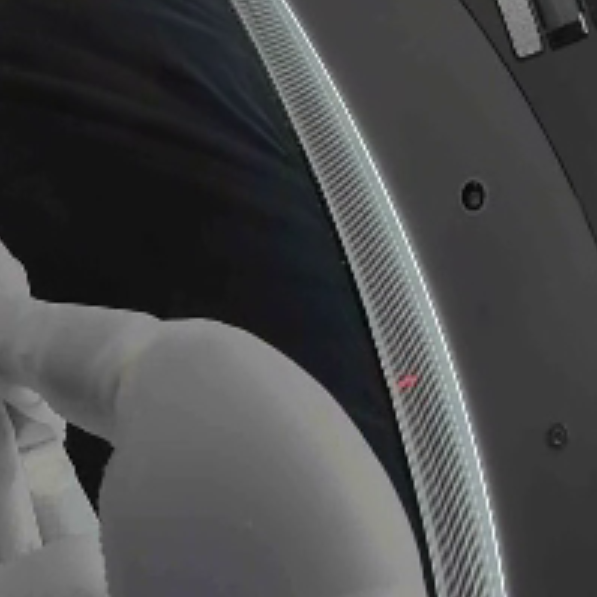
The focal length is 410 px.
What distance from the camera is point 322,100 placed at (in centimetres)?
168.0

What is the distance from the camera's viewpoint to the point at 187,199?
0.98 meters

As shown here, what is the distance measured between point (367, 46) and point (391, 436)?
4.012 ft

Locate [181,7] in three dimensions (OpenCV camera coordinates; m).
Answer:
(-0.392, -0.958, 1.468)

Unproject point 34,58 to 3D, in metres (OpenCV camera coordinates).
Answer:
(-0.573, -0.486, 0.757)

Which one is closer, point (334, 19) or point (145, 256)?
point (145, 256)

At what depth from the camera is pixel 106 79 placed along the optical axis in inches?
36.43

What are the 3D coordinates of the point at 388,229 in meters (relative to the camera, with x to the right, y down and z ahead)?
(0.335, -0.199, 1.526)

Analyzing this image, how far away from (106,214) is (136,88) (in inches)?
16.43

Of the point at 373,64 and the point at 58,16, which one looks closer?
the point at 58,16

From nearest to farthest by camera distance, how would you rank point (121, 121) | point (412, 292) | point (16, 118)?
point (16, 118)
point (121, 121)
point (412, 292)

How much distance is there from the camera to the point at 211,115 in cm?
125.2

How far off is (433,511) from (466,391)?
335 mm

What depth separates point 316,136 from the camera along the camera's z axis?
1674 mm

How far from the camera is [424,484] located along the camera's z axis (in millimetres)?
1372

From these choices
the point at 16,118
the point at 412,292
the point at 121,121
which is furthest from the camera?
the point at 412,292

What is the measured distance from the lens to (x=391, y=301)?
4.888 ft

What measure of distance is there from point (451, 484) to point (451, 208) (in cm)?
72.7

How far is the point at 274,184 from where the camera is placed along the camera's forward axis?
1390 millimetres

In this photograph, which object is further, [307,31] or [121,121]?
[307,31]

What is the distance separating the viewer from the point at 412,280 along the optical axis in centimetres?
147.2

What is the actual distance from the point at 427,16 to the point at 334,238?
82.7cm

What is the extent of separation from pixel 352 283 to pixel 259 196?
0.48 m
